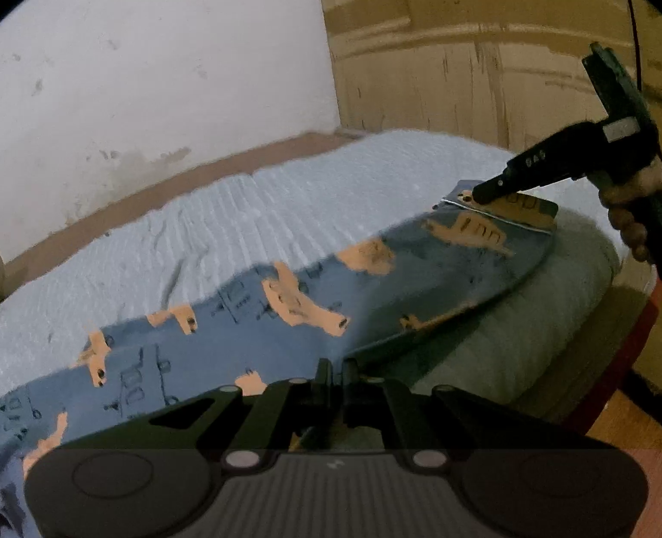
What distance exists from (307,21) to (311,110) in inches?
19.13

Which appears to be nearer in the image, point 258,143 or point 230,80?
point 230,80

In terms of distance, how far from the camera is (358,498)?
4.5cm

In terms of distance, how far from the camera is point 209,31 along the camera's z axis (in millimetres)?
1053

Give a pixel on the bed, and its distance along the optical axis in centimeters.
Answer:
(248, 207), 47.7 centimeters

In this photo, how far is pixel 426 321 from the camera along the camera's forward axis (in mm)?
190

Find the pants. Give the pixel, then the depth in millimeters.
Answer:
(257, 310), 231 millimeters

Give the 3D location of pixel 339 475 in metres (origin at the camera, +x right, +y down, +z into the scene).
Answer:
(0.001, 0.040, 0.052)

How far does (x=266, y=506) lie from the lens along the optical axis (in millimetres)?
43

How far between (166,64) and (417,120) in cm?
108.7

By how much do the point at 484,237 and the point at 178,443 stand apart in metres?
0.274

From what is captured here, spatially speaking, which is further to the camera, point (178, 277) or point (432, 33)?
point (432, 33)

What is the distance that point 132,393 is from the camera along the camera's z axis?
0.575 ft

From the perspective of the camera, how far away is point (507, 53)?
1.909ft

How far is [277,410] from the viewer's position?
0.080 meters

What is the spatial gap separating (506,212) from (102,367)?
38.8 centimetres

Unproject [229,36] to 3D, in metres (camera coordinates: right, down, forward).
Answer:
(-0.457, -1.056, 1.104)

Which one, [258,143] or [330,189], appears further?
[258,143]

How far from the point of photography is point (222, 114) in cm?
126.9
